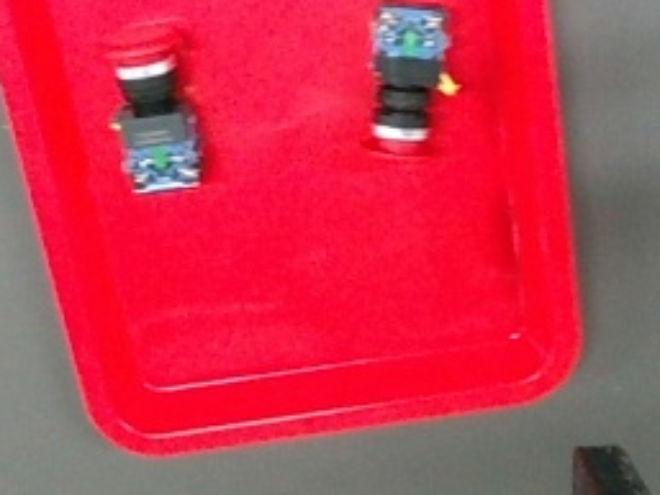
Tell me the distance from the viewpoint to the red tray at 291,273. Use inches. Reply in plain English.

In camera coordinates, the red tray at 291,273 has a depth of 21.3 inches.

Checking: how far is the point at 224,21 from my camera right now? Use inches. Reply in plain English.

The range from the camera to the point at 224,21 is 19.2 inches.

Check: the point at 250,385 nearer than 30 inches to camera?

Yep

